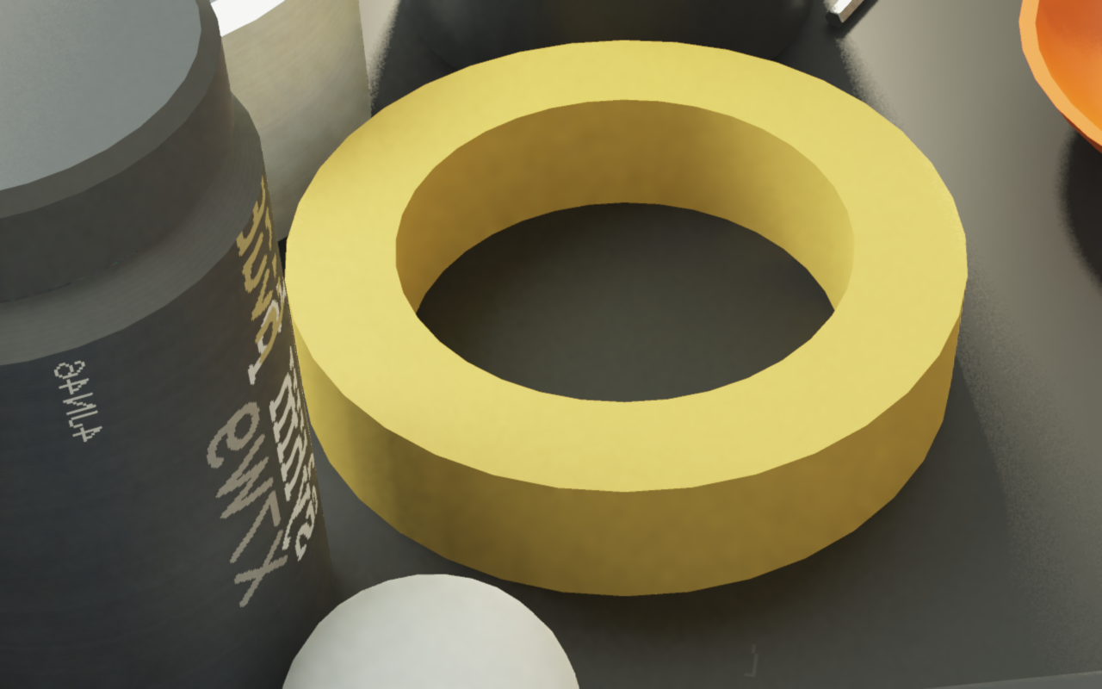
[request] How much farther into the scene does the surface at column 449, row 97 lie than the surface at column 390, row 661? [centimetres]
[reply] 11
[request] Range to the surface at column 594, row 349? [centimetres]
[reply] 34
[request] In the actual world, the surface at column 390, row 661 is how far from the surface at column 87, row 9? [centimetres]
[reply] 9
